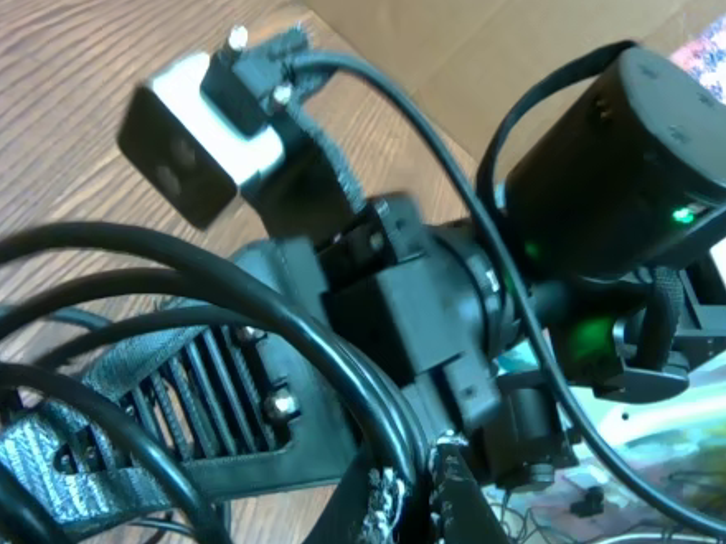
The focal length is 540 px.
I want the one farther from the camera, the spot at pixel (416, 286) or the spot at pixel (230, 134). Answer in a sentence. As for the spot at pixel (416, 286) and the spot at pixel (230, 134), the farther away is the spot at pixel (230, 134).
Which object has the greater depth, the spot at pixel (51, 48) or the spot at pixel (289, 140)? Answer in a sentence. Of the spot at pixel (51, 48) and the spot at pixel (289, 140), the camera is farther from the spot at pixel (51, 48).
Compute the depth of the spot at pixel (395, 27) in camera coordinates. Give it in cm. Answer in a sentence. The spot at pixel (395, 27) is at a depth of 78.4 cm.
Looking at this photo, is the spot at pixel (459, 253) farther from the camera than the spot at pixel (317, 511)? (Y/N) N.
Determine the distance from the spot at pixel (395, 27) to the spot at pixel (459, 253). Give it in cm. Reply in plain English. Straight-line distance, the spot at pixel (395, 27) to the spot at pixel (459, 253): 70.3 cm.
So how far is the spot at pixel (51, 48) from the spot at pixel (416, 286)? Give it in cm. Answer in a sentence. The 3D distance between the spot at pixel (51, 48) and the spot at pixel (416, 286) comes to 50.5 cm.
